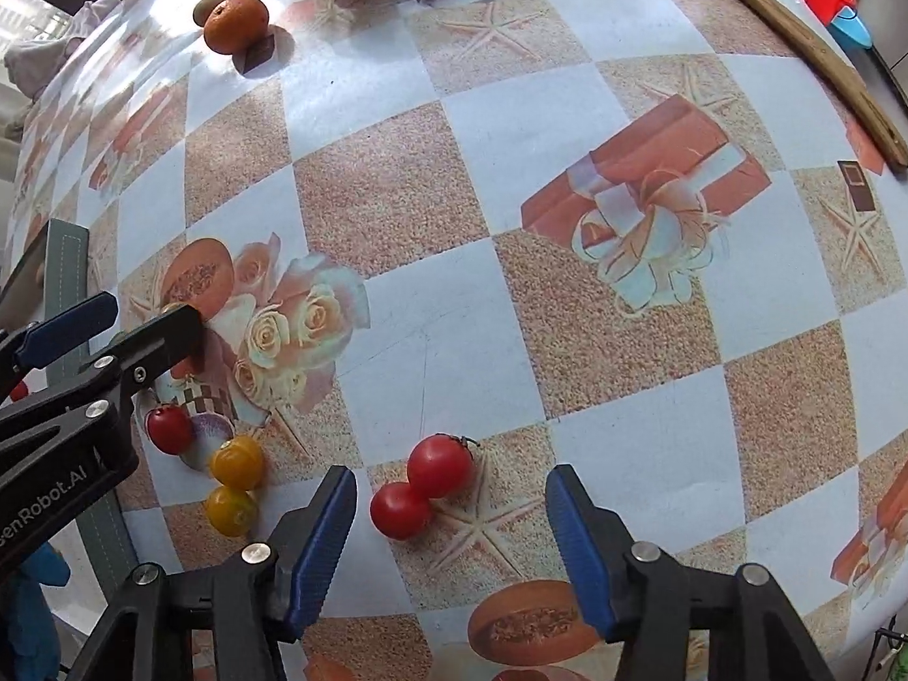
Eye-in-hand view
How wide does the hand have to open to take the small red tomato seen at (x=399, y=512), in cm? about 1.9 centimeters
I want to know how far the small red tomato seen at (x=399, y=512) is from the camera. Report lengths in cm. about 12.0 centimeters
